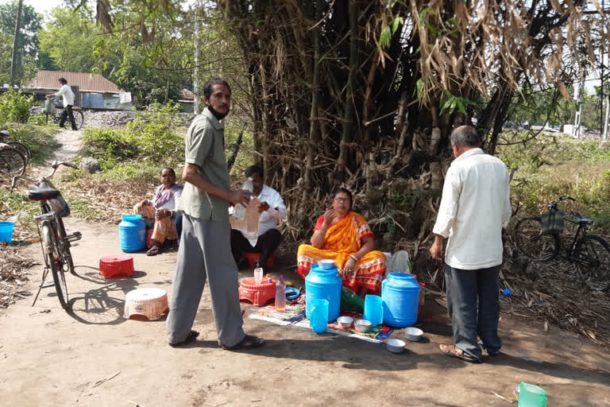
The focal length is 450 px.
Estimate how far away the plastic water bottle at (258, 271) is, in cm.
420.3
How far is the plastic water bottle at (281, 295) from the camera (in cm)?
402.0
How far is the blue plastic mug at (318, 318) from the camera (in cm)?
357.8
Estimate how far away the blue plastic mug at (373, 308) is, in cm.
372.9
